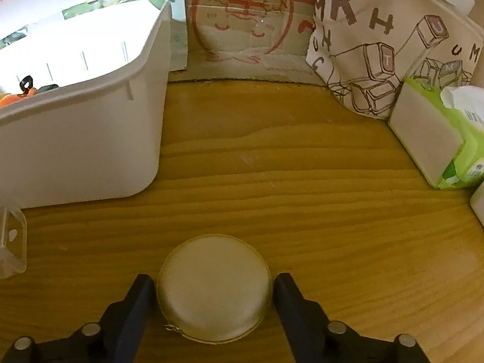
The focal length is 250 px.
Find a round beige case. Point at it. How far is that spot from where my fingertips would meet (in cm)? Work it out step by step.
Where the fingertips would meet: at (217, 282), depth ≈ 12.9 cm
Round beige case: at (214, 285), depth ≈ 10.9 cm
Forward = object depth − fingertip depth = 10.9 − 12.9 = -2.0 cm
Right of the fingertips ≈ -0.1 cm
Down from the fingertips ≈ -0.5 cm
Distance = √(forward² + right² + down²) = √((-2.0)² + (-0.1)² + (-0.5)²) = 2.1 cm
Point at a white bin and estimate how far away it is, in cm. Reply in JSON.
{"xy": [81, 141], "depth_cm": 10.4}
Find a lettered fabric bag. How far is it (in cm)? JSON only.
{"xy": [375, 40], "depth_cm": 14.9}
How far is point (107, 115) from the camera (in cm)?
9.4
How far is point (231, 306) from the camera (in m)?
0.103
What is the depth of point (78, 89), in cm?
8.0
